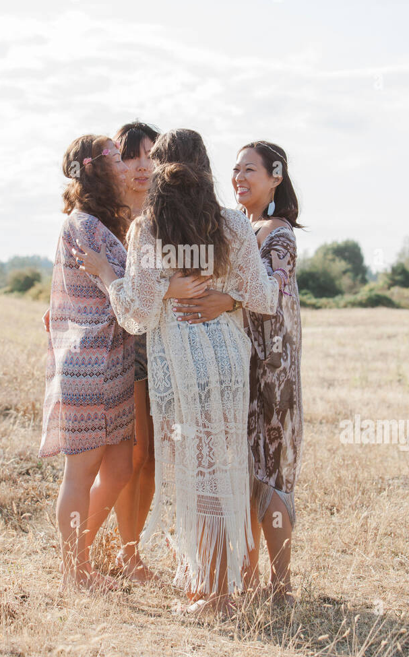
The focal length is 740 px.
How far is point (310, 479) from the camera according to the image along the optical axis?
6.03 meters

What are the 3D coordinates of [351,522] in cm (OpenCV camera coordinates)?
(101, 134, 521)

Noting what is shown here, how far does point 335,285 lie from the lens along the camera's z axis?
5270cm

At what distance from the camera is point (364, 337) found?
21.1 meters

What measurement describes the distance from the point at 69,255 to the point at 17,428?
3.45 meters

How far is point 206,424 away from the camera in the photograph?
11.7 feet

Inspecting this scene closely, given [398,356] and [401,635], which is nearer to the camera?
[401,635]

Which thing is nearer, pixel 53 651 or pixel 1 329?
pixel 53 651

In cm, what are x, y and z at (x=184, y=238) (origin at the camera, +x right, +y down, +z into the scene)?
(-9, -41, 334)

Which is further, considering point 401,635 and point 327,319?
point 327,319

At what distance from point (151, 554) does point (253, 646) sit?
1574mm

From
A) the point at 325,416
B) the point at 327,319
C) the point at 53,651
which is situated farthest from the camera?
the point at 327,319

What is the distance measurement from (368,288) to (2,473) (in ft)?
155

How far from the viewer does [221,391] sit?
3570 millimetres

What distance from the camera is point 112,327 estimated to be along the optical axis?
3812 mm

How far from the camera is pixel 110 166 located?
149 inches

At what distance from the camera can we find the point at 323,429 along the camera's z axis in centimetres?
823

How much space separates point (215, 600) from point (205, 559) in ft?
0.81

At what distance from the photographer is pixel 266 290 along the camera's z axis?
349 centimetres

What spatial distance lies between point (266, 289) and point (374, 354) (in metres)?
13.7

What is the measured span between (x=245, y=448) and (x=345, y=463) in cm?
305

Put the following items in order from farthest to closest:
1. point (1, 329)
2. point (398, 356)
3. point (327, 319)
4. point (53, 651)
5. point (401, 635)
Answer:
point (327, 319), point (398, 356), point (1, 329), point (401, 635), point (53, 651)

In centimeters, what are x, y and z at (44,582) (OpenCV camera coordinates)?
(-87, 137, 402)
